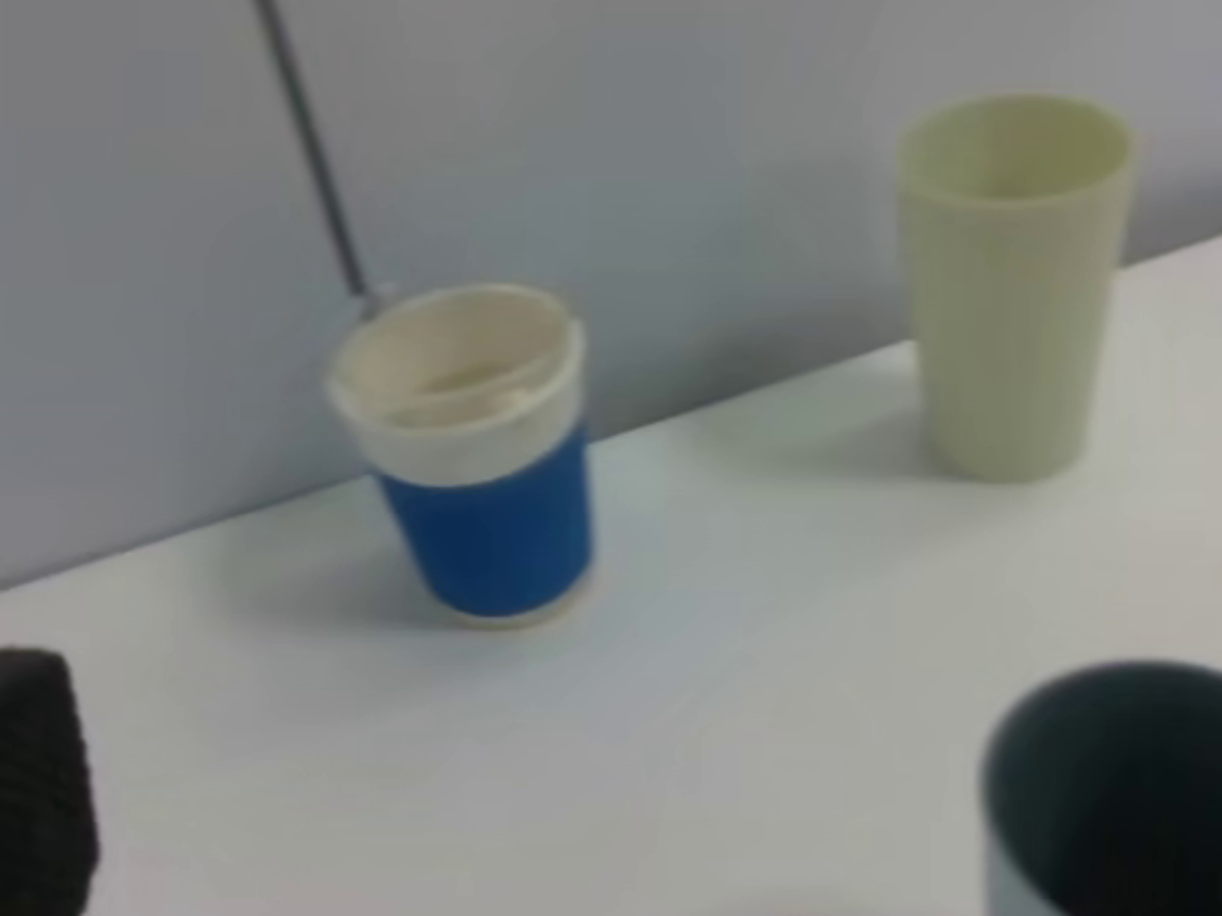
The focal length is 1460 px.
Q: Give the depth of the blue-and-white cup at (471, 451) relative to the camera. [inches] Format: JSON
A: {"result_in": 18.2}
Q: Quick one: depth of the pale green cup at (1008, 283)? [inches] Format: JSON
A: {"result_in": 19.3}
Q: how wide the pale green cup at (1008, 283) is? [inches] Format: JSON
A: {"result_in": 2.6}
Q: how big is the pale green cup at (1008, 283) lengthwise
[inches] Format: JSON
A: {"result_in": 5.5}
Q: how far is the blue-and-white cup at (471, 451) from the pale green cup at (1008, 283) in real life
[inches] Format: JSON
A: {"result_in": 7.4}
